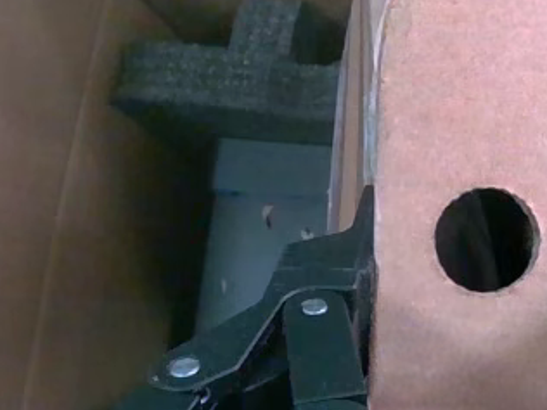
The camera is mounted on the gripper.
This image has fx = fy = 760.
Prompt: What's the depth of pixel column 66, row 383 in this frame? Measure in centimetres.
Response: 52.7

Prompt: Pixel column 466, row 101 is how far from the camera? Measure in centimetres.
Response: 13.5

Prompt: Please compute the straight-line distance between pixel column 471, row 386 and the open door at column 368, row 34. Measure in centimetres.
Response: not in the image

